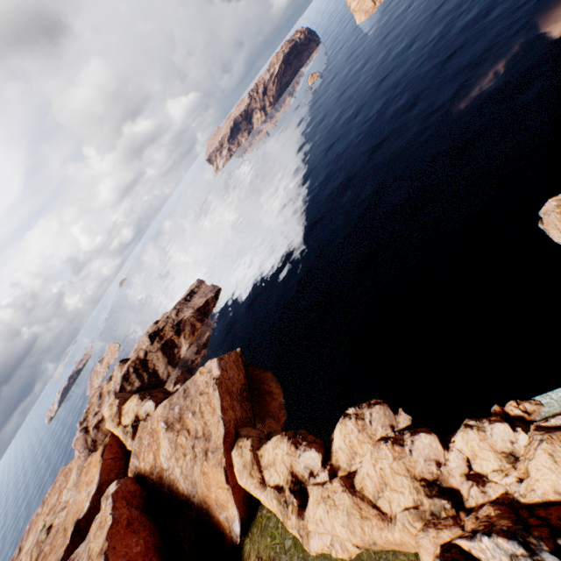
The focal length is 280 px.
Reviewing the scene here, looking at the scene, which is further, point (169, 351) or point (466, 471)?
point (169, 351)

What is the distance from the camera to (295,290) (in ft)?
169

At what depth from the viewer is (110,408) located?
65562 mm

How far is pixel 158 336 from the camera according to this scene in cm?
7419

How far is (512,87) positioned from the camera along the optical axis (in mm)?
38062

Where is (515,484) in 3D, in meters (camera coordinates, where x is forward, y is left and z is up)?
(17.34, -14.55, -12.60)

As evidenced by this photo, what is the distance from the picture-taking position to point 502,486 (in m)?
18.2

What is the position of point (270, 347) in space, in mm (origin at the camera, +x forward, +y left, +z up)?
(48344, 1737, -11557)

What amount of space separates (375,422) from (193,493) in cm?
2769

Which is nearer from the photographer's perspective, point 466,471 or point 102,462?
point 466,471

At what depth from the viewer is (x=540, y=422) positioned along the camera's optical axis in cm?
1858

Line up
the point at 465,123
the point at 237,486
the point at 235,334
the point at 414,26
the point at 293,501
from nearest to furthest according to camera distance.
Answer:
the point at 293,501
the point at 237,486
the point at 465,123
the point at 235,334
the point at 414,26

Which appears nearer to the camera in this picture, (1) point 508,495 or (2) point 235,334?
(1) point 508,495

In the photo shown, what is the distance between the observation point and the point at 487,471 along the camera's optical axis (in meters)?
19.7

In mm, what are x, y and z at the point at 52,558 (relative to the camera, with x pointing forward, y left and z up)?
(47562, 38719, -47191)

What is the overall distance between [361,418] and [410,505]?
27.1 feet

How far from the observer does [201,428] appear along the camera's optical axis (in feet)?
136

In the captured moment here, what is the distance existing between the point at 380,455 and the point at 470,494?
21.1 ft

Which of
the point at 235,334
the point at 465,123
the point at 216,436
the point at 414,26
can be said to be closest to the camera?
the point at 216,436

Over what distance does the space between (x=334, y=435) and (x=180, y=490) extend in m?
26.0

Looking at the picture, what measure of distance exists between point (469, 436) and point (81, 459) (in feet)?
290

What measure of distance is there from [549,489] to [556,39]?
173ft

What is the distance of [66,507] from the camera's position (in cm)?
5806
